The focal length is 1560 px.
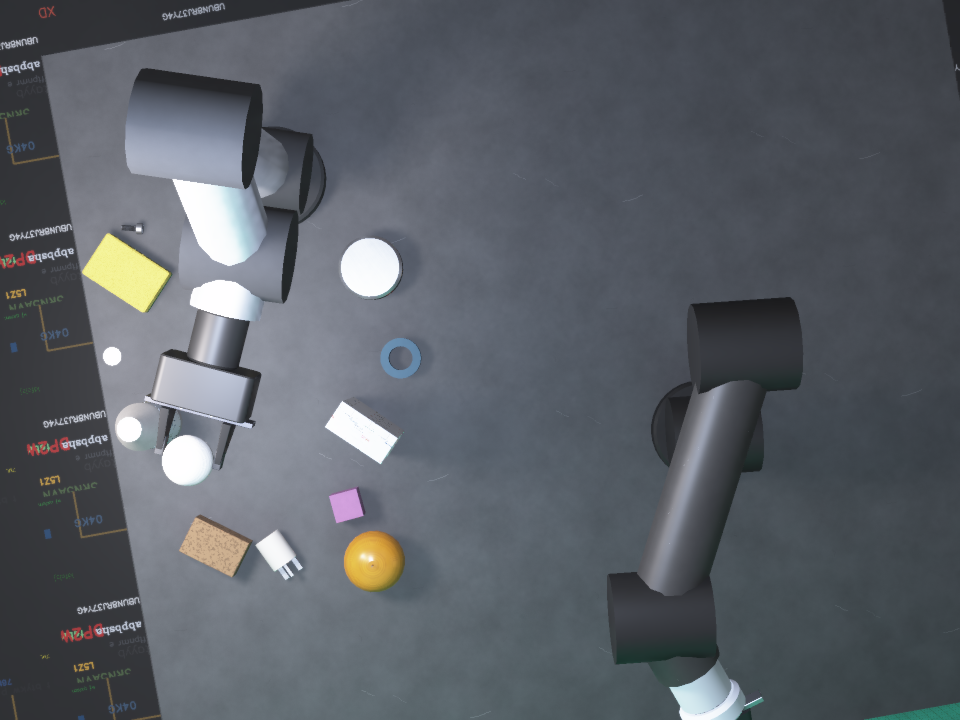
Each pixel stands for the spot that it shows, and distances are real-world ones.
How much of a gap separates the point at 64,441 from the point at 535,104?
1232 mm

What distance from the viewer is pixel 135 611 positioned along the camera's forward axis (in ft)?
9.40

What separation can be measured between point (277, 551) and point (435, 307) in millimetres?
388

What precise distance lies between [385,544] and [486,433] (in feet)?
0.67

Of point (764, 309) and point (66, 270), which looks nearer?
point (764, 309)

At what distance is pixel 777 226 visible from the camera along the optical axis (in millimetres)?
2106

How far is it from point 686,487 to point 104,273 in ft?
2.81

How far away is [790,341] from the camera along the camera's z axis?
1663 millimetres

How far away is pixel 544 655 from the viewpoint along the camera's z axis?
6.921ft

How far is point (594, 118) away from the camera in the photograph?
210.4 centimetres

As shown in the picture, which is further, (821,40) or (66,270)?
(66,270)

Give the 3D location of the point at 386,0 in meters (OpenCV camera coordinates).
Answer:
(-0.126, -0.484, 2.103)

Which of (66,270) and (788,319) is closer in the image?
(788,319)

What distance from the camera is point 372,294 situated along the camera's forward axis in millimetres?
2071

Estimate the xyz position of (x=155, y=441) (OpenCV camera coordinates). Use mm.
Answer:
(-410, 103, 1974)

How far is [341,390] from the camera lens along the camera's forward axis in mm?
2107

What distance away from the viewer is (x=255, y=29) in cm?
210.3
